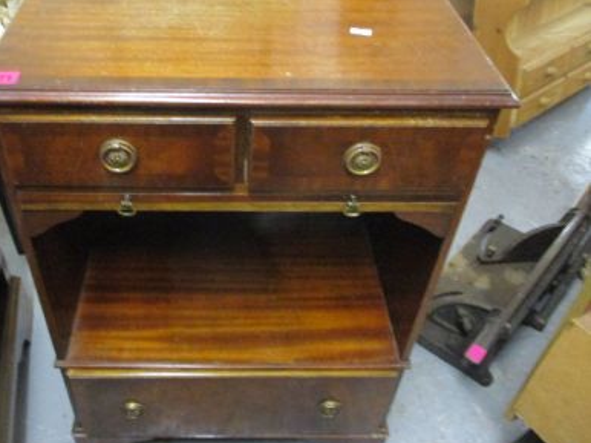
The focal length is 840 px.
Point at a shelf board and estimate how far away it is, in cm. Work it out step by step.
Location: (233, 296)
Edge pixels: (80, 299), (383, 296)
Size in pixels = √((383 - 80)² + (299 - 296)²) = 303 px
Actual size ≈ 51.8 cm
Depth = focal length × actual size / size in pixels = 840 × 51.8 / 303 = 143.6 cm
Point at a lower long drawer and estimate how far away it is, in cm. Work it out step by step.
Location: (230, 406)
Edge pixels: (74, 406), (389, 403)
Size in pixels = √((389 - 74)² + (406 - 403)²) = 315 px
Actual size ≈ 53.2 cm
Depth = focal length × actual size / size in pixels = 840 × 53.2 / 315 = 141.9 cm
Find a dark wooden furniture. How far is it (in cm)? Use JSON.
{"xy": [236, 187], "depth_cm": 112.6}
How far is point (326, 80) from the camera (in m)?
1.07
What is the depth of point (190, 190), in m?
1.13
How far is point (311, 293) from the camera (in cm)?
143.9
